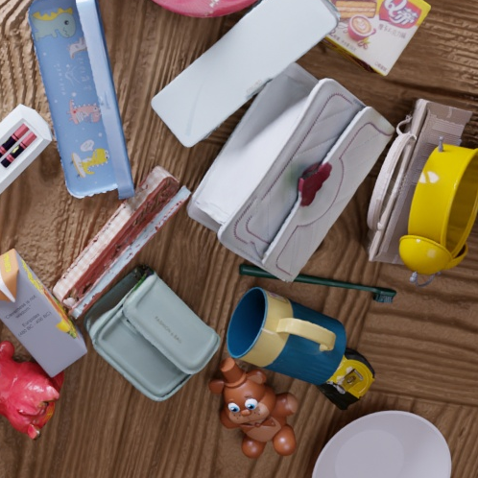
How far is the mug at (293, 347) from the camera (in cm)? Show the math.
Edge pixels: (230, 316), (340, 361)
Actual size parallel to the image plane ≈ 13.0 cm
Apparent size = √((340 − 230)² + (361 − 316)²) = 119 px
Focal length ≈ 880 px
Depth = focal length × actual size ÷ apparent size = 880 × 13.0 ÷ 119 = 96.1 cm
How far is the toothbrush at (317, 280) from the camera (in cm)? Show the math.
Edge pixels: (237, 270), (395, 297)
Actual size parallel to the image plane ≈ 18.1 cm
Apparent size = √((395 − 237)² + (297 − 270)²) = 160 px
Depth = focal length × actual size ÷ apparent size = 880 × 18.1 ÷ 160 = 99.6 cm
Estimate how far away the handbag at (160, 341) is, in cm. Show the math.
Edge pixels: (105, 294), (191, 377)
Actual size parallel to the image plane ≈ 13.0 cm
Apparent size = √((191 − 105)² + (377 − 294)²) = 120 px
Depth = focal length × actual size ÷ apparent size = 880 × 13.0 ÷ 120 = 95.3 cm
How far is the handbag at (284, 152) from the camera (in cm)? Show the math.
Edge pixels: (344, 87), (231, 251)
Actual size parallel to the image plane ≈ 20.7 cm
Apparent size = √((344 − 231)² + (251 − 87)²) = 199 px
Depth = focal length × actual size ÷ apparent size = 880 × 20.7 ÷ 199 = 91.5 cm
